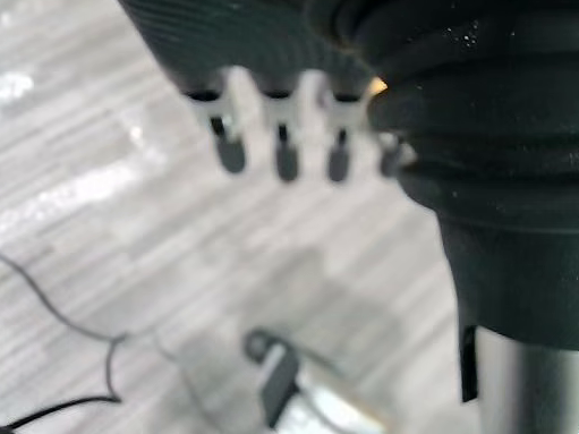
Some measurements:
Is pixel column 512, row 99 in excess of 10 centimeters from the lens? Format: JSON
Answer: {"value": false}
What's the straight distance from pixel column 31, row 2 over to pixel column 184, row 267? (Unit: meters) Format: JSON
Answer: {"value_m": 0.672}
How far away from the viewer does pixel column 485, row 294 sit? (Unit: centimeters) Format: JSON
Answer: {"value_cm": 7.3}
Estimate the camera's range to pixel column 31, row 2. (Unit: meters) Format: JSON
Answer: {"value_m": 0.762}
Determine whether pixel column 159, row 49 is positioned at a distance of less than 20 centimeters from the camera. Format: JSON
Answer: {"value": true}
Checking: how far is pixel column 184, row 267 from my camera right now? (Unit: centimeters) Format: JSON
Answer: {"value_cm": 57.5}
